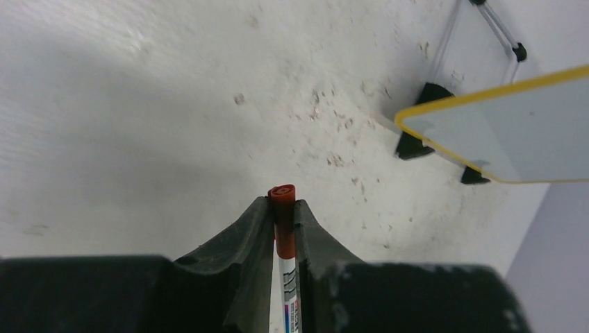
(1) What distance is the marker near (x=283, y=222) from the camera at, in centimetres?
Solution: 14.4 centimetres
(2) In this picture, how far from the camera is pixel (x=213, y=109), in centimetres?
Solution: 18.1 centimetres
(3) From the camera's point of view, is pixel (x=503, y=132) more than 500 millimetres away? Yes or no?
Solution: no
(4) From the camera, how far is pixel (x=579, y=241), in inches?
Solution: 25.4 inches
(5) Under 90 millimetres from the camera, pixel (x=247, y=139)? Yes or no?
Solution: no
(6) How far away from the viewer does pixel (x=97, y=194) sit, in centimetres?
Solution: 16.0 centimetres
